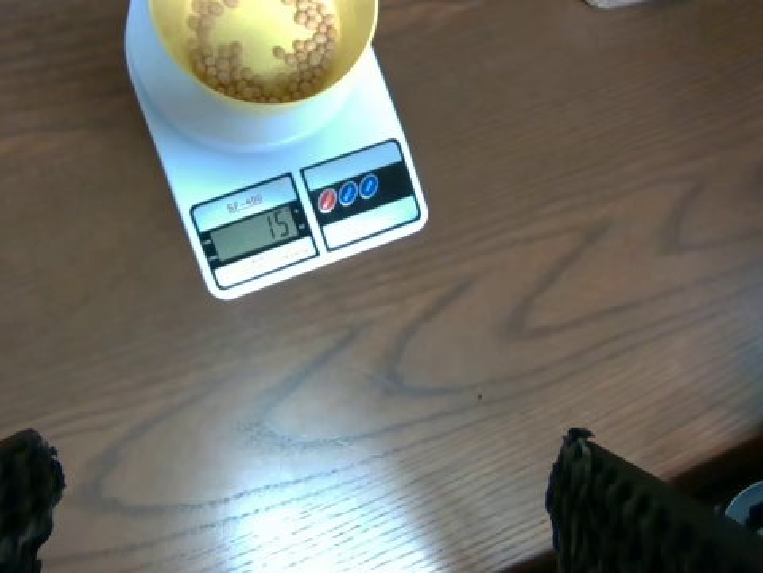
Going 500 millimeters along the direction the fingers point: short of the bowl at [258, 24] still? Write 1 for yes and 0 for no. 0
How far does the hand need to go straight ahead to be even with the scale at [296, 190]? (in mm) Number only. 250
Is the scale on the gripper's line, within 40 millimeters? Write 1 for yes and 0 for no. 1
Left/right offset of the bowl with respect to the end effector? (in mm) 30 left
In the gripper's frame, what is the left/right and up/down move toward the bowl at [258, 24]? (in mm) 30 left / 77 up
